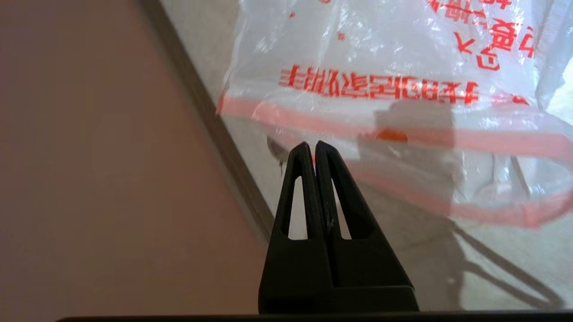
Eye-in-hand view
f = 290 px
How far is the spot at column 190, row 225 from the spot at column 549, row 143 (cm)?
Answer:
Just about 33.5 centimeters.
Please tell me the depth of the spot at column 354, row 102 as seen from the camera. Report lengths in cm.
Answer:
It's about 30.8 centimeters away.
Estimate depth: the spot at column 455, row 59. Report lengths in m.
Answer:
Maybe 0.252 meters.
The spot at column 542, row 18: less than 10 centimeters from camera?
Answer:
Nope.
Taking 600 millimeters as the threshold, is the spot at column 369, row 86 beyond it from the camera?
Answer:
Nope.
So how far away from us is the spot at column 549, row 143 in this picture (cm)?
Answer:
It's about 21.6 centimeters away.
